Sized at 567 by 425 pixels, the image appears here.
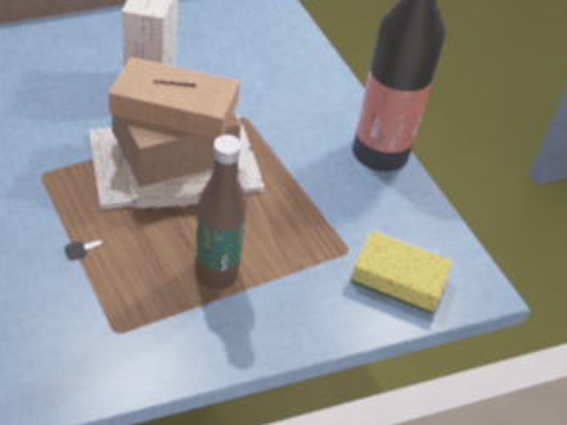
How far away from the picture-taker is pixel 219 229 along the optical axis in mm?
1017

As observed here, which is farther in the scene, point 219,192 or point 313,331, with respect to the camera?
point 313,331

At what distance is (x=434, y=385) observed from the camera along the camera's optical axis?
535 millimetres

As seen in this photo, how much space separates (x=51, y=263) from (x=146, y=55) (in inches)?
14.51

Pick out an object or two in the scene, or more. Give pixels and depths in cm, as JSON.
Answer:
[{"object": "bottle", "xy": [400, 77], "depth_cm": 116.6}, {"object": "box", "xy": [151, 24], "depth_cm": 121.9}, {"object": "sponge", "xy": [401, 271], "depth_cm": 111.5}]

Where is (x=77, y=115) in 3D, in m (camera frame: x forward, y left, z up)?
(1.306, 0.333, 0.155)

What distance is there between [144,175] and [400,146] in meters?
0.383

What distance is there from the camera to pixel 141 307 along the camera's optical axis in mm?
1066

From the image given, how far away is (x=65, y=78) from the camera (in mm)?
1368

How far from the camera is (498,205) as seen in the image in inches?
100.27

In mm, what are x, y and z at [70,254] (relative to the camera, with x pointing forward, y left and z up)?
(1105, 289, -59)

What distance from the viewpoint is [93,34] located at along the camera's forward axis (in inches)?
57.59

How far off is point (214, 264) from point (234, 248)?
0.038 meters

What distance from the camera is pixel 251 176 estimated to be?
1239 millimetres

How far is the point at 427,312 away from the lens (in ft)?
3.665

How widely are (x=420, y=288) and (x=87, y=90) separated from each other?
0.634 meters
